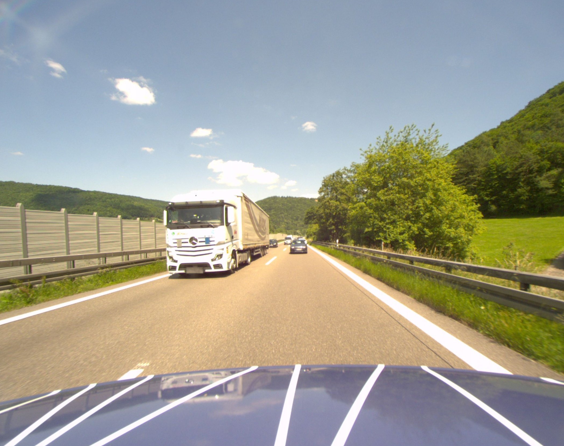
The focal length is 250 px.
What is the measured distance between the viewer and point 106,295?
8.12 metres

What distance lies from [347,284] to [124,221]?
16.5 meters

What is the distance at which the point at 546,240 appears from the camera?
1683 inches

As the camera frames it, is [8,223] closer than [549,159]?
Yes

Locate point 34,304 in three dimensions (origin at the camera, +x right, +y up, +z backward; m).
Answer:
(-6.61, -2.22, -6.95)

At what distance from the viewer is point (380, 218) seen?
21.6m

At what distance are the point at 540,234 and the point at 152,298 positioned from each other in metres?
73.0

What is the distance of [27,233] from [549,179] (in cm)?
11129

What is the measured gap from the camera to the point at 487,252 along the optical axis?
40.9 meters

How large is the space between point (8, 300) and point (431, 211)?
22355 millimetres

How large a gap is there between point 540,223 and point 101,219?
91.5 m

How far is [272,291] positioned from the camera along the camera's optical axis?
7.70 metres

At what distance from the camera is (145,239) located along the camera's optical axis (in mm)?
20376

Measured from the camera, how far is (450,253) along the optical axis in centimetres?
2003

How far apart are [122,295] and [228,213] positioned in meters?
4.64

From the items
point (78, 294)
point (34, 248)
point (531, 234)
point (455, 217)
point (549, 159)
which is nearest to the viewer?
point (78, 294)

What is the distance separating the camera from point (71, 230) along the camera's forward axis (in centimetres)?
1402

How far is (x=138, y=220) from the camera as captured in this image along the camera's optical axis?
770 inches

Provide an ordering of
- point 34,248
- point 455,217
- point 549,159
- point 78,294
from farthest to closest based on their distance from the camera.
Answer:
point 549,159
point 455,217
point 34,248
point 78,294

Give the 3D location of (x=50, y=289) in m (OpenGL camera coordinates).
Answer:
(-7.00, -2.05, -7.87)

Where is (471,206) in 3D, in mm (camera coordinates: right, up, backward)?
(16912, 1506, -20907)

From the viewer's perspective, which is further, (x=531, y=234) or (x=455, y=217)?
(x=531, y=234)

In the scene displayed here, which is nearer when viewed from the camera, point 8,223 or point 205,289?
point 205,289
